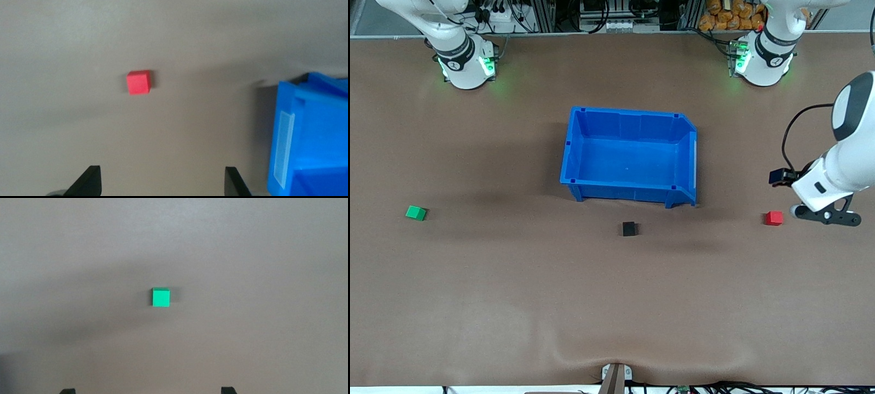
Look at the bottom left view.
Would a 5.9 inches advance of the TCP along its approach vector fall short of the green cube at 160,297? -> Yes.
